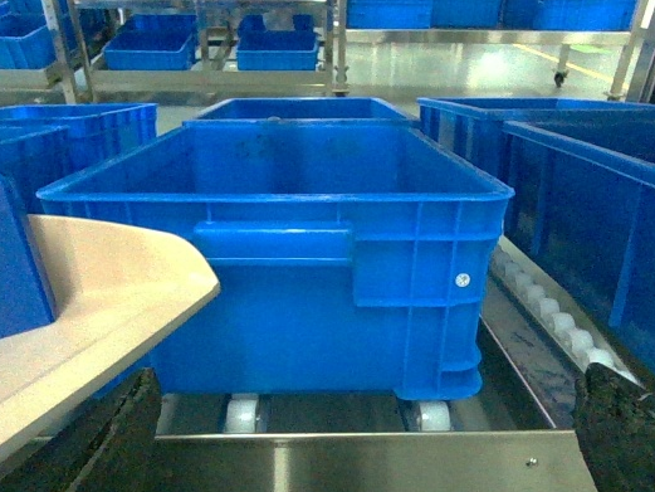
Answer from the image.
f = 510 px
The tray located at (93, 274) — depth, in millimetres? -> 307 millimetres
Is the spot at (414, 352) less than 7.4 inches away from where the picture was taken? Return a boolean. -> False
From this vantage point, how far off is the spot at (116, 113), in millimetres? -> 944 millimetres
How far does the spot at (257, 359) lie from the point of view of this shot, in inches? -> 14 inches
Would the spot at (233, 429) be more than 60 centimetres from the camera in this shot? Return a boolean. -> False
